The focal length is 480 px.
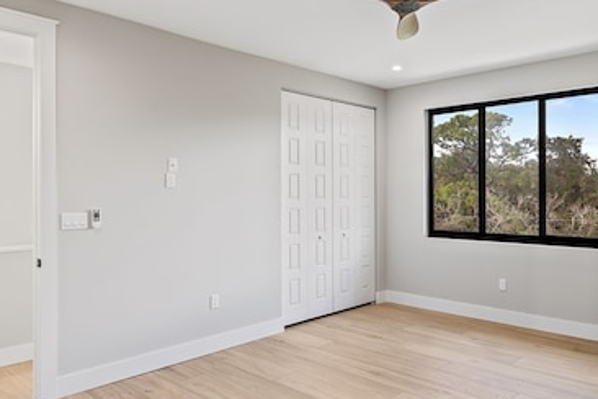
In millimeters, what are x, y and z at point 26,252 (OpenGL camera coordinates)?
(-2227, -440, -4435)

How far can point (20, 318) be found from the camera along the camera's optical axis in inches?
172

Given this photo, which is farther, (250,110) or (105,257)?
(250,110)

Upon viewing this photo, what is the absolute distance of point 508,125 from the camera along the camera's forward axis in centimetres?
483

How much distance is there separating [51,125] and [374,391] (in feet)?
9.23

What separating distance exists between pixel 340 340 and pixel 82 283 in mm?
2185

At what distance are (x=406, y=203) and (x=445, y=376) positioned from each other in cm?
260

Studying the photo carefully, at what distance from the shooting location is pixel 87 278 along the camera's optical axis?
3.65 metres

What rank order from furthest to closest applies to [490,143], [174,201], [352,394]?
[490,143], [174,201], [352,394]

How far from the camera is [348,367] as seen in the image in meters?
3.80

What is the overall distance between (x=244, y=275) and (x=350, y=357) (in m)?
1.24

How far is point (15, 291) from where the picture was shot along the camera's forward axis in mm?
4347

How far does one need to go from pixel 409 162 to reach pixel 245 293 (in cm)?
250

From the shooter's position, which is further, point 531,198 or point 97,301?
point 531,198

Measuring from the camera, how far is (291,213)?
5027mm

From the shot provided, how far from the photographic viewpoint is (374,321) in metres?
5.11

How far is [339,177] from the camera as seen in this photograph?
549 cm

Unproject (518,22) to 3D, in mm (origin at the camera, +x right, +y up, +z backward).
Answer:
(1660, 1336, -3410)

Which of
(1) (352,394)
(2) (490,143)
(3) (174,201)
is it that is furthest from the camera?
(2) (490,143)

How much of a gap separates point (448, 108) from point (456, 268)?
182cm

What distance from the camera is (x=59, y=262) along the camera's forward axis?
139 inches

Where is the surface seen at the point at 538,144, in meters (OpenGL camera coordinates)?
(2.42, 0.55, -4.55)

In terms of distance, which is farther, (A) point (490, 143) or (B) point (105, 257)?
(A) point (490, 143)
